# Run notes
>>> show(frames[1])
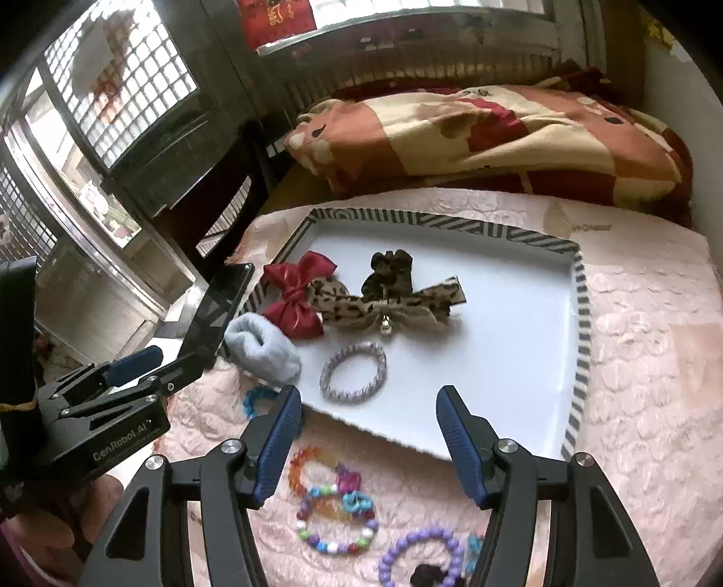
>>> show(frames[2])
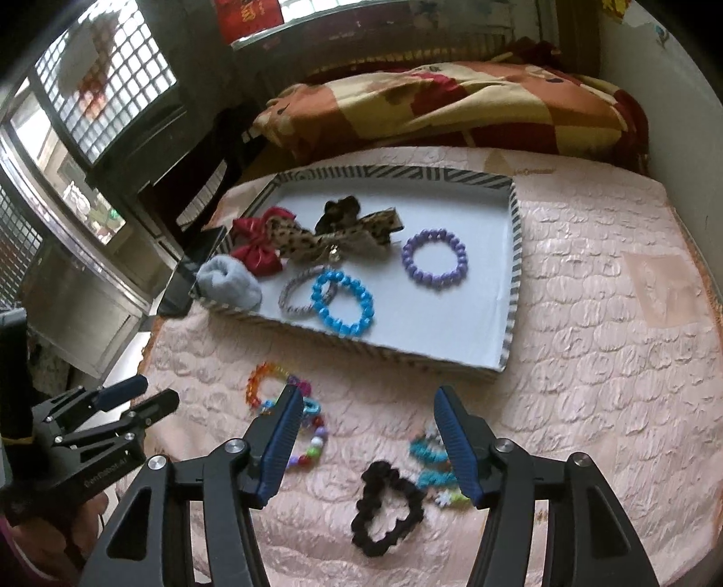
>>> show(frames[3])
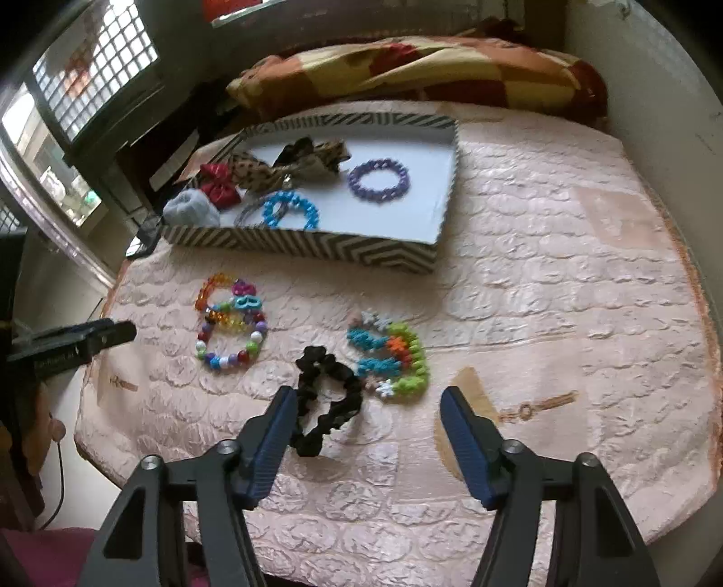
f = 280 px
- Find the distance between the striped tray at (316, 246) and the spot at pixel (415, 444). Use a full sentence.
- A string stretched from the striped tray at (316, 246) to the spot at pixel (415, 444) would measure 159mm.
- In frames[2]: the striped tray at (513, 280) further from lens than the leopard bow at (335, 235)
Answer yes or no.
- no
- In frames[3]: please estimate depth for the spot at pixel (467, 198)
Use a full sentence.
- The spot at pixel (467, 198) lies at roughly 240mm from the camera.
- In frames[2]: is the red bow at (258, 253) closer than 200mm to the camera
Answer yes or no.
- no
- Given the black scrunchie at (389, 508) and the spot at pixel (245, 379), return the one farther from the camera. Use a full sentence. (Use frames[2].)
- Ranking the black scrunchie at (389, 508) and the spot at pixel (245, 379) by depth, the farther comes out as the spot at pixel (245, 379).
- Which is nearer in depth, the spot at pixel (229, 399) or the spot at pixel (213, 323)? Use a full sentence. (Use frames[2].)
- For the spot at pixel (229, 399) versus the spot at pixel (213, 323), closer to the camera is the spot at pixel (229, 399).
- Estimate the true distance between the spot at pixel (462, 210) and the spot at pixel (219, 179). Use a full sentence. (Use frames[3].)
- Going straight from the spot at pixel (462, 210) to the spot at pixel (219, 179) covers 295mm.
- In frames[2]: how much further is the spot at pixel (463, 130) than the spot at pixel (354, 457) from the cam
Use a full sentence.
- How much farther the spot at pixel (463, 130) is than the spot at pixel (354, 457) from the camera: 126mm.
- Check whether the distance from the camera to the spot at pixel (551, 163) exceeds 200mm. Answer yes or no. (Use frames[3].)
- yes
